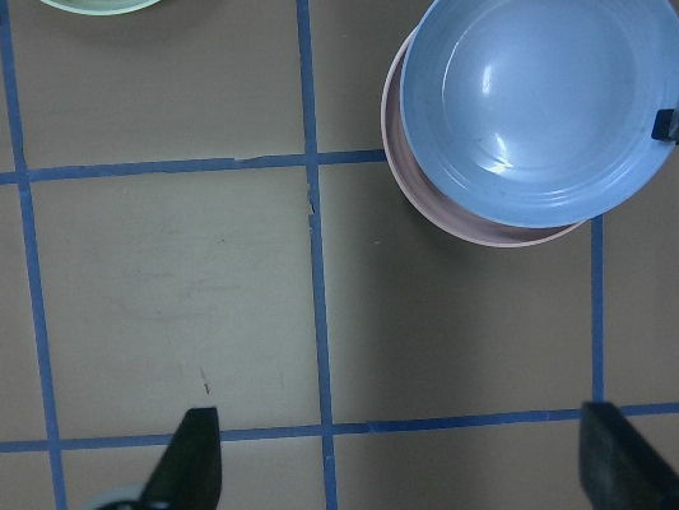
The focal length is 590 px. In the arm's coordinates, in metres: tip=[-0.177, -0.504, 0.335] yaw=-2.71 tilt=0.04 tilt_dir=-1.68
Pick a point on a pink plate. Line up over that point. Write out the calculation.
Pink plate: pixel (427, 198)
Spot straight below the gripper: (359, 242)
Offset right in the picture ~ 0.055 m
Offset up in the picture ~ 0.038 m
Picture right, in the arm's axes = (cos(yaw), sin(yaw)) = (cos(-2.71), sin(-2.71)) = (-0.908, -0.418)
Picture up, in the arm's axes = (-sin(yaw), cos(yaw)) = (0.418, -0.908)
Move = offset right * picture right + offset up * picture up = 0.055 * (-0.908, -0.418) + 0.038 * (0.418, -0.908) = (-0.034, -0.057) m
Goal = tip + move = (-0.177, -0.504) + (-0.034, -0.057) = (-0.211, -0.561) m
Distance to move = sqrt((-0.034)**2 + (-0.057)**2) = 0.066 m
Already lined up (within 0.02 m)? 0.066 >= 0.02, so no
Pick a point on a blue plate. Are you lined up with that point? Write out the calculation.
Blue plate: pixel (545, 60)
Spot straight below the gripper: (359, 242)
Offset right in the picture ~ 0.135 m
Offset up in the picture ~ 0.139 m
Picture right, in the arm's axes = (cos(yaw), sin(yaw)) = (cos(-2.71), sin(-2.71)) = (-0.908, -0.418)
Picture up, in the arm's axes = (-sin(yaw), cos(yaw)) = (0.418, -0.908)
Move = offset right * picture right + offset up * picture up = 0.135 * (-0.908, -0.418) + 0.139 * (0.418, -0.908) = (-0.064, -0.183) m
Goal = tip + move = (-0.177, -0.504) + (-0.064, -0.183) = (-0.241, -0.687) m
Distance to move = sqrt((-0.064)**2 + (-0.183)**2) = 0.194 m
Lined up (within 0.02 m)? 0.194 >= 0.02, so no
